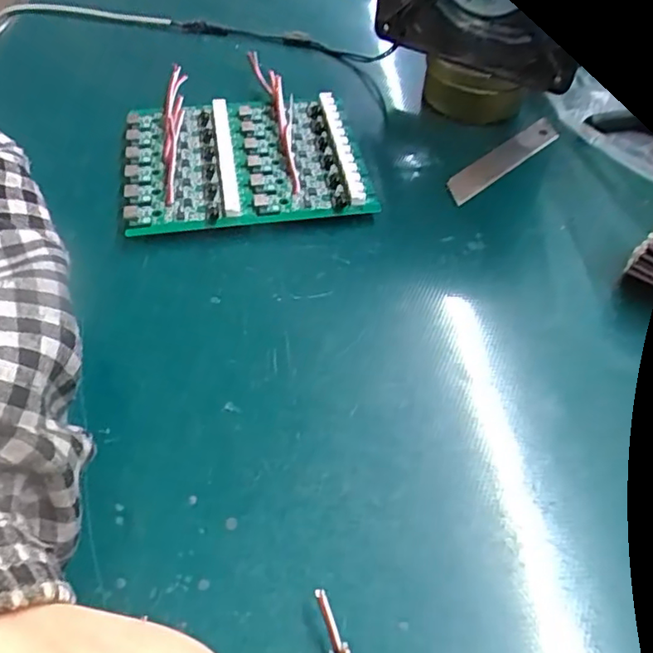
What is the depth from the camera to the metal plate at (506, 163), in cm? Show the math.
Edges: (450, 195), (551, 124)
Actual span parallel to the image plane ≈ 6.9 cm
Apparent span = √((551 - 450)² + (195 - 124)²) = 123 px
Focal length ≈ 590 px
Distance from the camera = focal length × actual span / apparent span = 590 × 6.9 / 123 = 33.1 cm
